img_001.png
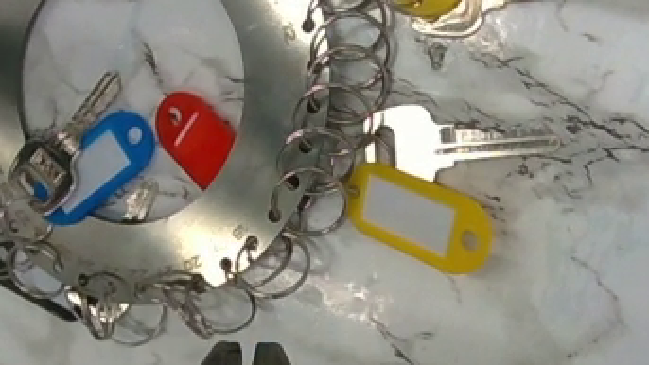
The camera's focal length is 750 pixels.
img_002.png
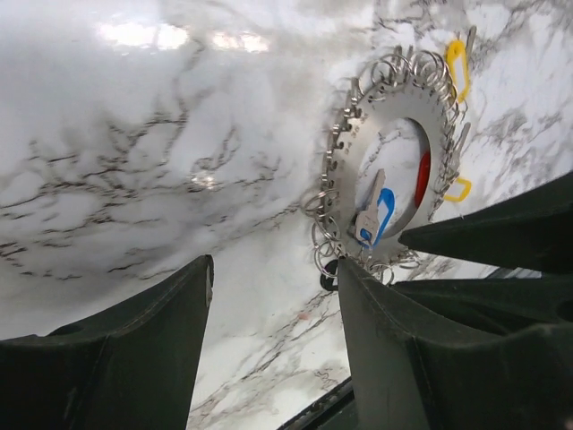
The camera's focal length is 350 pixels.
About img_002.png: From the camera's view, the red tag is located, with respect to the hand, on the right.
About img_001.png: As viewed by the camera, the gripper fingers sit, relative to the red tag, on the right.
